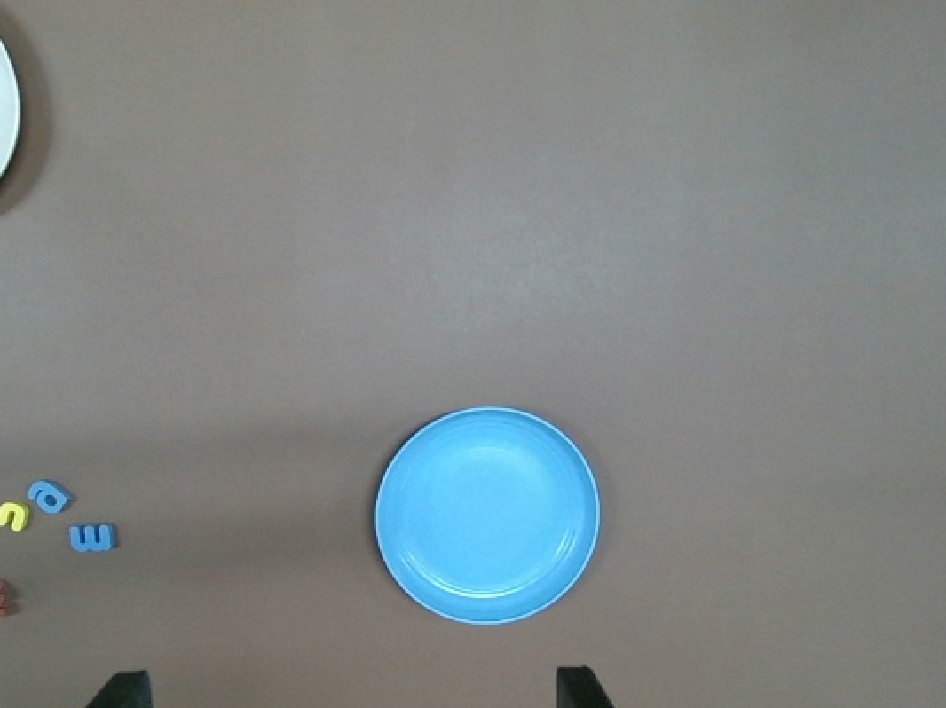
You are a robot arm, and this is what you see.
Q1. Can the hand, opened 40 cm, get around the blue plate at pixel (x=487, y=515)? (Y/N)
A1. Y.

